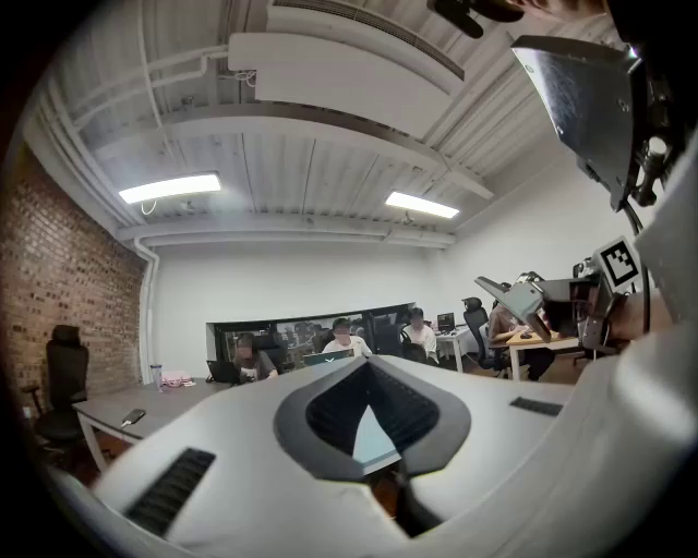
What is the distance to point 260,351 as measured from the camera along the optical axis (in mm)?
1458

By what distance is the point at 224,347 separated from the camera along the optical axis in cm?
187.6

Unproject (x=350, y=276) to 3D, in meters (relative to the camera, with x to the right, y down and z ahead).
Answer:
(-0.044, -0.006, 2.602)

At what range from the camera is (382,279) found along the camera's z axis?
2778mm

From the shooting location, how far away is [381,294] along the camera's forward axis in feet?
8.870

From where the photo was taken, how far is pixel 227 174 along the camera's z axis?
4.357 feet

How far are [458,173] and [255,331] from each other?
3249 mm

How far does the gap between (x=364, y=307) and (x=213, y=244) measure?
2.493 m

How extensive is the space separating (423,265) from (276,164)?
9.877ft

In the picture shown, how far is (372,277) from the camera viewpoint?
2.726 m

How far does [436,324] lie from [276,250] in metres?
2.716

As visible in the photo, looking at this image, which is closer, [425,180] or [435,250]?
[425,180]

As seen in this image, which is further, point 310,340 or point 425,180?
point 310,340

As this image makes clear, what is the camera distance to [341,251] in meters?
2.655

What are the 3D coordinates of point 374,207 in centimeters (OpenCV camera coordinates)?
(32.4, -105.9, 239.6)

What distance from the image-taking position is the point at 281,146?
48.97 inches

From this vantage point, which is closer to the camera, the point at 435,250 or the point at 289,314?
the point at 289,314

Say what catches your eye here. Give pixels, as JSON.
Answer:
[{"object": "blue table", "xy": [371, 436]}]
